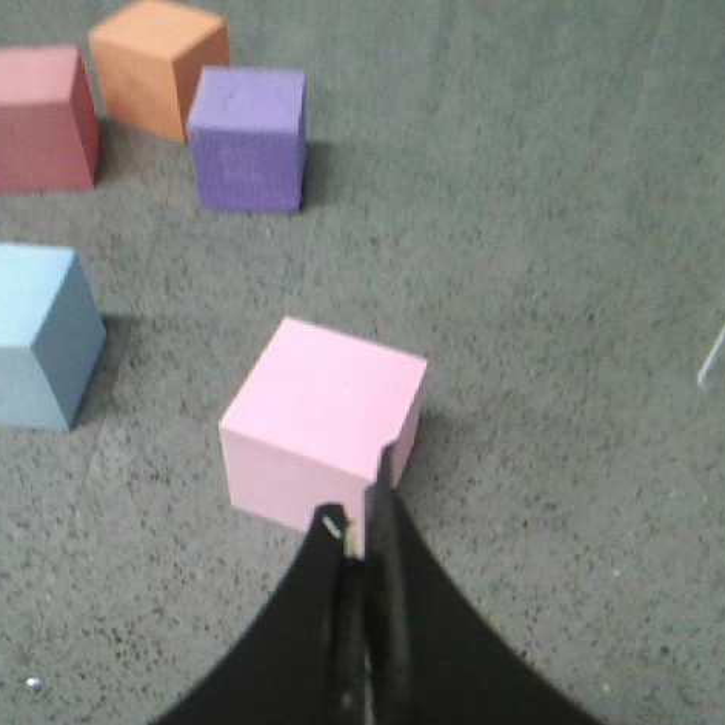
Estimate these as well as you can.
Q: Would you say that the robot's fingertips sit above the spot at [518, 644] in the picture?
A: yes
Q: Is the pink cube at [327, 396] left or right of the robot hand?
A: left
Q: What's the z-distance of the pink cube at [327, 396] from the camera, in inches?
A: 11.1
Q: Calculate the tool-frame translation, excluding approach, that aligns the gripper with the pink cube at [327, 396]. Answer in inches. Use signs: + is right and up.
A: [-0.5, -1.7]
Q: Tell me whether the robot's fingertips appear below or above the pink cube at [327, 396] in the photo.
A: below
